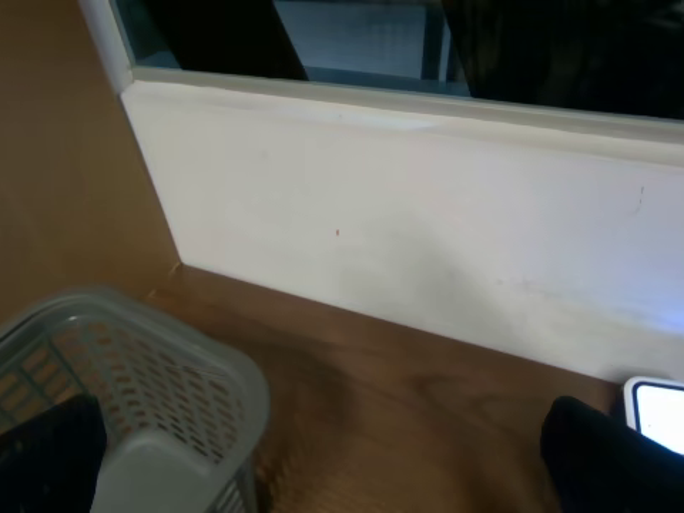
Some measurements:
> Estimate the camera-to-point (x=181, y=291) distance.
That's 873 millimeters.
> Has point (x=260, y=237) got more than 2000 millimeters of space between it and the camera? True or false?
false
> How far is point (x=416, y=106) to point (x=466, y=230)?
Somewhere around 176 millimeters.
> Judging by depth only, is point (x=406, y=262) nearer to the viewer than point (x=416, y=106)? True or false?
false
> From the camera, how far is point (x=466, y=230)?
It's about 619 millimeters away.
